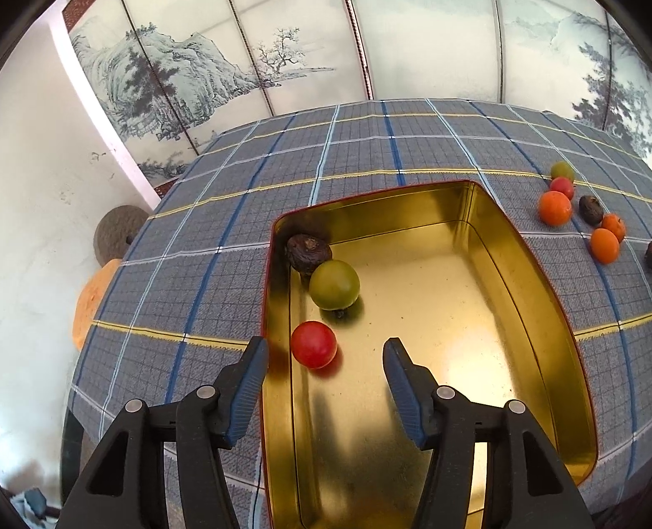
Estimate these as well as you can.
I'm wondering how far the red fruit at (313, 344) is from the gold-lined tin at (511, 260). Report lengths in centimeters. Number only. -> 16
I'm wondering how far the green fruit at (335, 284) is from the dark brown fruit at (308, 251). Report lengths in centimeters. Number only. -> 4
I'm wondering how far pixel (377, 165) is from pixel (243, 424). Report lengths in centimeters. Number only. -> 32
